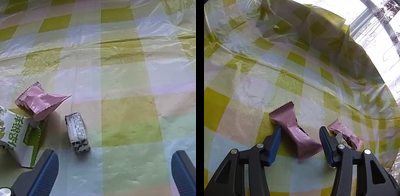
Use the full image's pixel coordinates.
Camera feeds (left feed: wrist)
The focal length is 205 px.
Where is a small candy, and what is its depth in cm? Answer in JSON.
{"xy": [78, 133], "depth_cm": 17.3}
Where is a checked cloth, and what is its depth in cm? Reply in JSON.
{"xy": [146, 126], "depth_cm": 19.3}
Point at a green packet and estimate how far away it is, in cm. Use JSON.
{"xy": [6, 134], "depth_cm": 16.6}
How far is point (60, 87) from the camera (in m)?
0.235
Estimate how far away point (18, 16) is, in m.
0.386
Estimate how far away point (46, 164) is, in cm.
9.8
